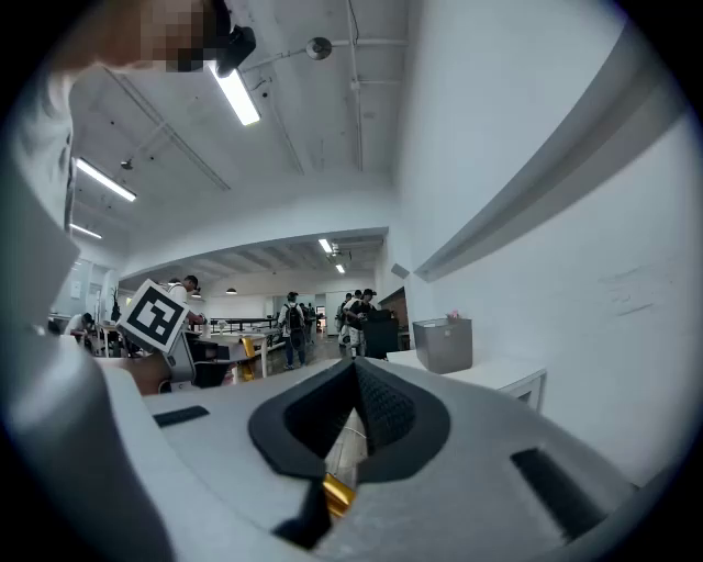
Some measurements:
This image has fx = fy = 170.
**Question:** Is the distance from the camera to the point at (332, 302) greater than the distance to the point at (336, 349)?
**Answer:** yes

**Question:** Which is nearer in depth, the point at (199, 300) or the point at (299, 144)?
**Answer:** The point at (299, 144), I think.

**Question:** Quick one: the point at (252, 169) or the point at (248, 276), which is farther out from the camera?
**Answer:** That would be the point at (248, 276).

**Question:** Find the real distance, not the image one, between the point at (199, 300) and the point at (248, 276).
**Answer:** Just about 250cm.

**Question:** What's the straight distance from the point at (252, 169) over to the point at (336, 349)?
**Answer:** Just about 474cm.

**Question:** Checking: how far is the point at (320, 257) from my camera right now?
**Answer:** Roughly 565cm from the viewpoint.

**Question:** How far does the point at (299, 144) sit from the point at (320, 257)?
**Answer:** Roughly 403cm.

